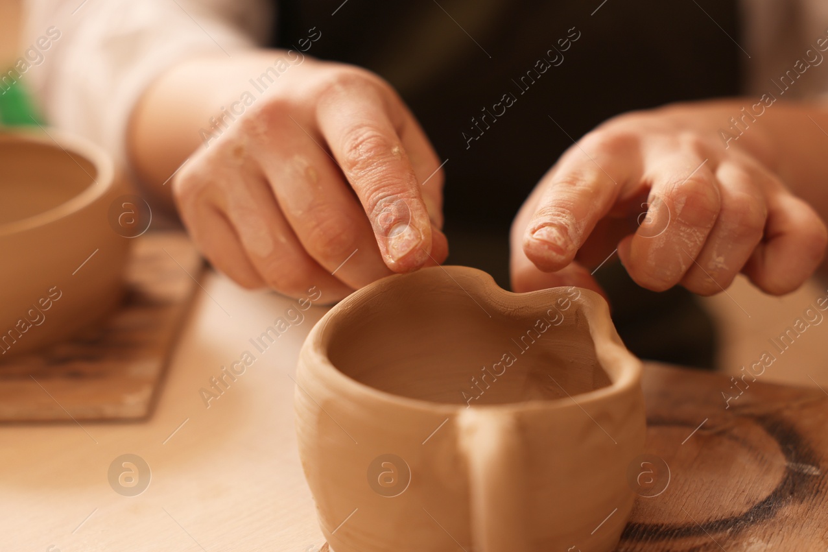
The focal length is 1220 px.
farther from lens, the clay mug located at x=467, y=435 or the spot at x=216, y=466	the spot at x=216, y=466
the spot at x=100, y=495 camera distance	15.9 in
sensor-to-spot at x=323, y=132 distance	16.8 in
